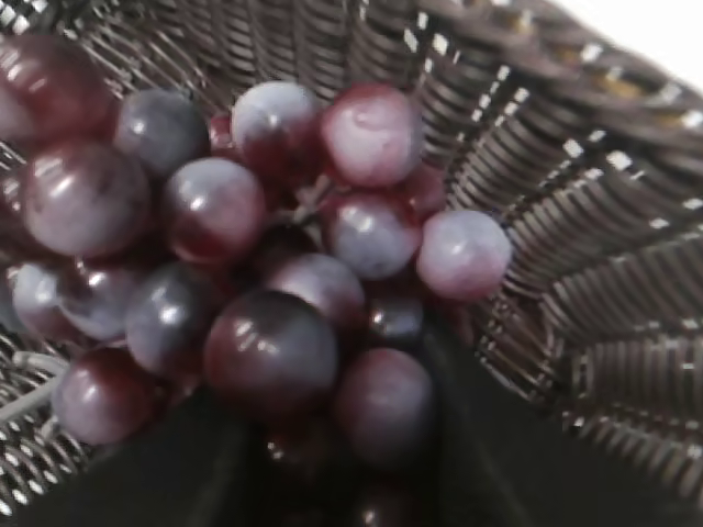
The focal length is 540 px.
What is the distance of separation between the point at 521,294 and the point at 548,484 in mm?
127

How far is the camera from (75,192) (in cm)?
8.4

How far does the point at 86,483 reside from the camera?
0.064 m

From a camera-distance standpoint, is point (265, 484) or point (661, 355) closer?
point (265, 484)

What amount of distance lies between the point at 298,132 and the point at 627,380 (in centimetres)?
13.0

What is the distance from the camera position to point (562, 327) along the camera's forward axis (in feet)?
0.585

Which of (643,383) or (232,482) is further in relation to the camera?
(643,383)

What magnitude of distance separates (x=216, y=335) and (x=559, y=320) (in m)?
0.134

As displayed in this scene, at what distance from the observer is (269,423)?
0.079 meters

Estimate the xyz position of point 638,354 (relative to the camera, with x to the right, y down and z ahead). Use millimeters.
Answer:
(87, 34, 166)

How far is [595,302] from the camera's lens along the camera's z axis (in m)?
0.172

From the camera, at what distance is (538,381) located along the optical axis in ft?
0.582

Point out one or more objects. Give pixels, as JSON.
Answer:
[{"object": "grape", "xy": [275, 287]}]

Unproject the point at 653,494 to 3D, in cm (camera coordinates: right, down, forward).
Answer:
(3.2, 2.7, 5.9)

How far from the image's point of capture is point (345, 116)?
0.103 metres

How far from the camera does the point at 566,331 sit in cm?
17.8

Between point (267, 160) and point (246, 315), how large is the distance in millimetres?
39

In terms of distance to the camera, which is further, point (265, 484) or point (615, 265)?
point (615, 265)
